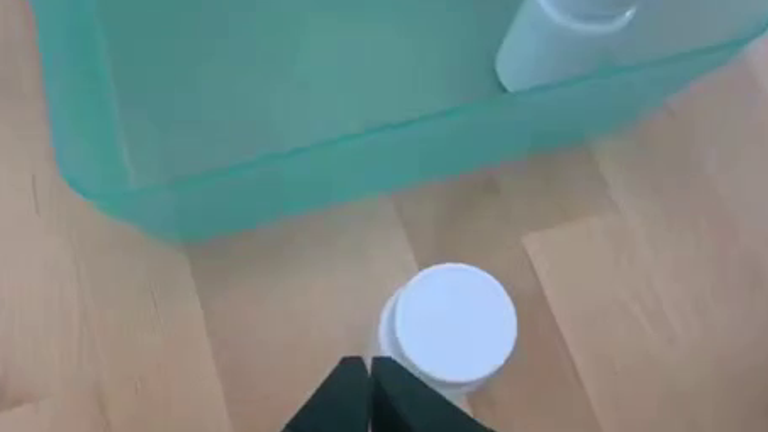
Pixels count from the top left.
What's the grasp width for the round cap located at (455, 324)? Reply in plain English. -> I'd estimate 3.4 cm.
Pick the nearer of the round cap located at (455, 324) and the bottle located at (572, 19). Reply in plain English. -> The closer one is the round cap.
